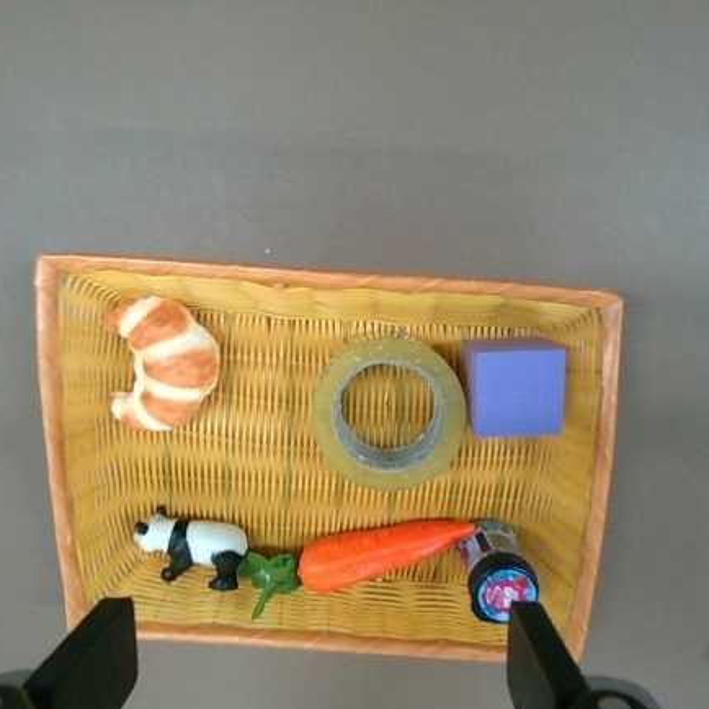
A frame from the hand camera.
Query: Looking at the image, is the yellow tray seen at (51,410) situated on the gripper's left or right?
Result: left
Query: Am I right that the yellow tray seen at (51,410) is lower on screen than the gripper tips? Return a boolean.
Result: false
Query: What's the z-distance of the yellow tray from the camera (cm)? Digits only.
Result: 43.8
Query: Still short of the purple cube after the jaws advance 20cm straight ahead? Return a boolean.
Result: true
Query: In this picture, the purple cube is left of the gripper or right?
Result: right
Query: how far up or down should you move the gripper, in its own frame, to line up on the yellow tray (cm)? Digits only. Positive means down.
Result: -3.0
